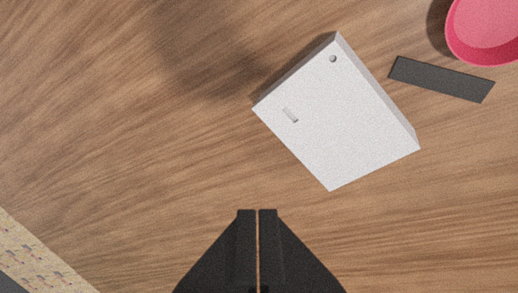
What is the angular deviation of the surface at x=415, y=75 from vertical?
About 90°
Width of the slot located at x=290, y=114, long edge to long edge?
About 0.2 in
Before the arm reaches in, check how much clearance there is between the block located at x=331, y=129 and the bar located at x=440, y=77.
About 0.4 in
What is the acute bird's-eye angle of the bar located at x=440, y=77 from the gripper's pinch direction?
About 11°
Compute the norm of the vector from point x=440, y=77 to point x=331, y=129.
About 3.7 in
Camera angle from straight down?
About 37°
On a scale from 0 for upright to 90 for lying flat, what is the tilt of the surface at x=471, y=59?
About 24°
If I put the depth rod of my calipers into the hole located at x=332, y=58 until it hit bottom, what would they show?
About 0.2 in
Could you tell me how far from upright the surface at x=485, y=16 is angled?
About 90°
